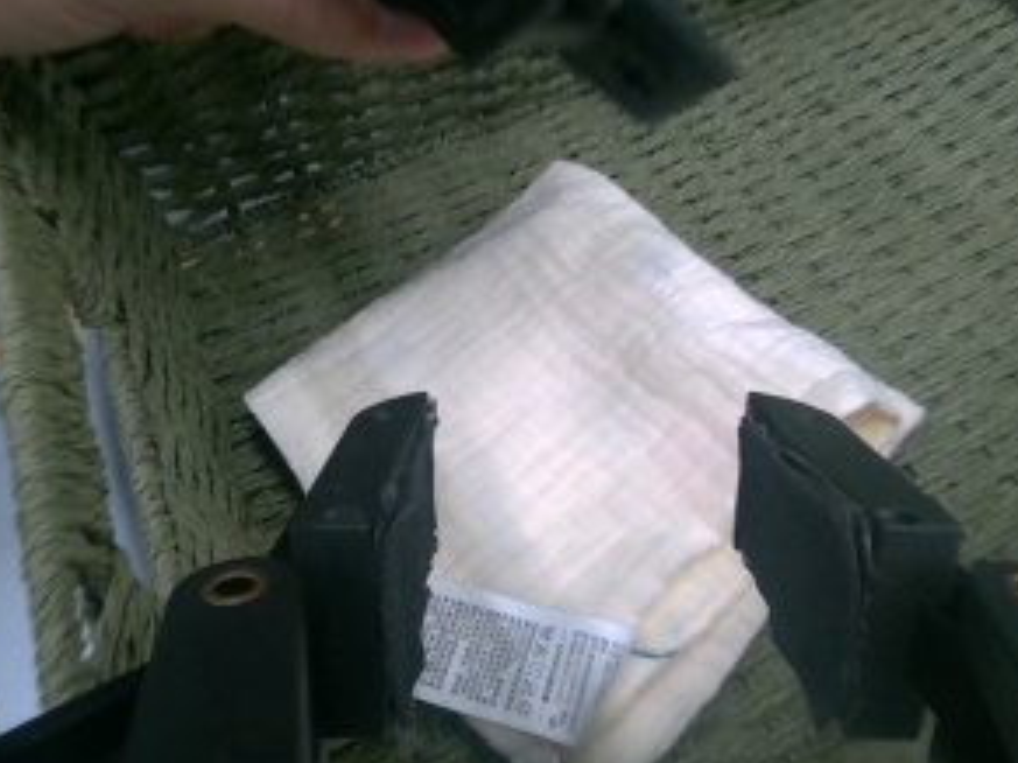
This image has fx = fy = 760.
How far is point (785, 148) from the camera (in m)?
0.291
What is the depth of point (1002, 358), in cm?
24.4
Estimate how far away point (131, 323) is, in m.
0.197
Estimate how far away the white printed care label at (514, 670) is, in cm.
17.9
